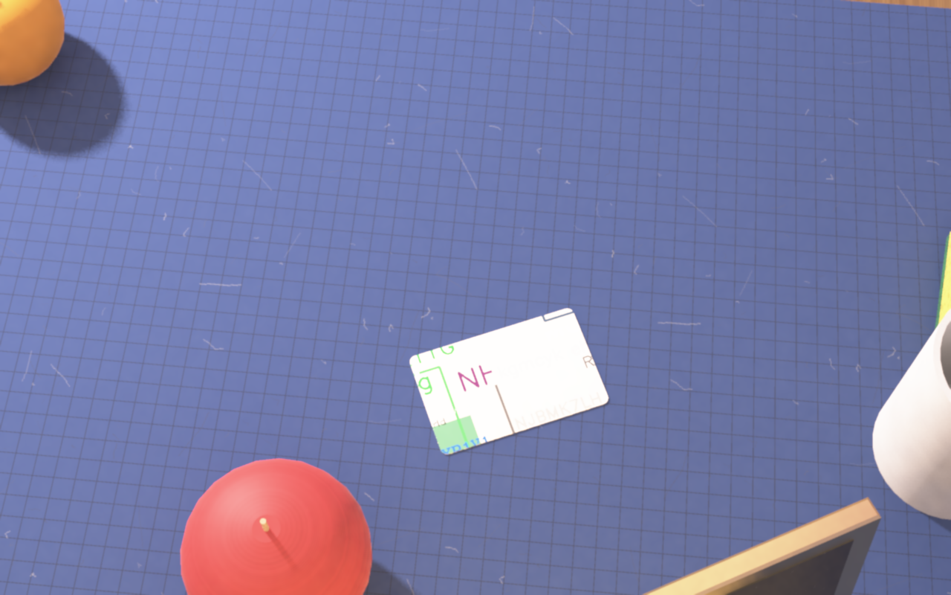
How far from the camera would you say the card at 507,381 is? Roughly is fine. 73 cm.
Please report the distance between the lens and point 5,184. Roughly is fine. 78 cm.
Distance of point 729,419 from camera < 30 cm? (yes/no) No.
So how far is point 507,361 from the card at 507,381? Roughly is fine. 1 cm.
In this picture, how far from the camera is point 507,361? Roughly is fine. 73 cm.
